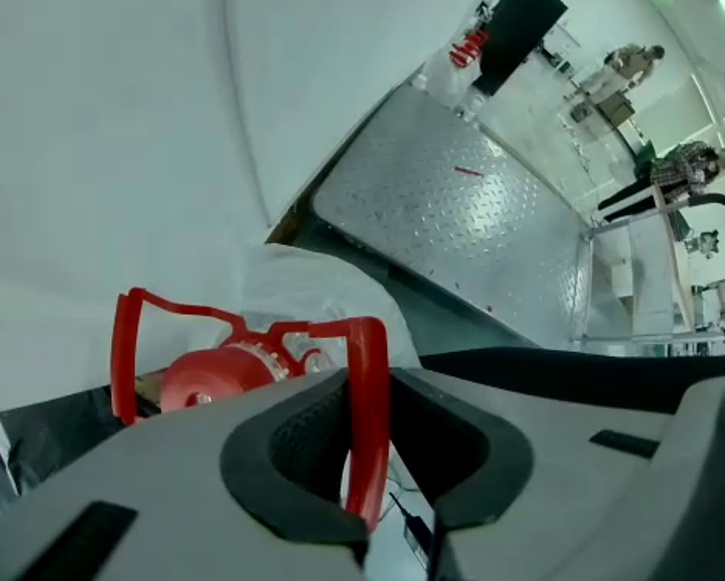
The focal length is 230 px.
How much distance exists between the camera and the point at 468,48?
2.775ft

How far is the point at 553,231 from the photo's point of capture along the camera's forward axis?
73.3cm

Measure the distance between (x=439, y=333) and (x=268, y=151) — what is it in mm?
709

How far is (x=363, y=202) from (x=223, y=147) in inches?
14.64

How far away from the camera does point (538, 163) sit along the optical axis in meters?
1.569

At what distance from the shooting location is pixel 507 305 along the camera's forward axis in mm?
635

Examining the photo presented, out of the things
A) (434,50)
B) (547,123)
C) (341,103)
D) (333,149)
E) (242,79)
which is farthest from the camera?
(547,123)

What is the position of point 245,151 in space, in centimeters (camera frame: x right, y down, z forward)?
(-16.4, -18.8, 26.9)

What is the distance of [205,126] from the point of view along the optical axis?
0.606 feet

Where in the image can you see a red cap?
[209,375]

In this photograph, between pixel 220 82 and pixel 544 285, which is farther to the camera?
pixel 544 285

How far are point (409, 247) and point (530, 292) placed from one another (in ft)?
1.484

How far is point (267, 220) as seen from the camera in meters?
0.472

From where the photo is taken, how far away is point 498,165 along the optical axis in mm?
696

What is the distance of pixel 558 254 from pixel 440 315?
1.721 feet

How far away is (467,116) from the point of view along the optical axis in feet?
3.207

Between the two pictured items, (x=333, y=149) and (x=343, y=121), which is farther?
(x=333, y=149)

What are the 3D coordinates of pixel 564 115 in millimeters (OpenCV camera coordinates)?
(2836, -2338, 2058)
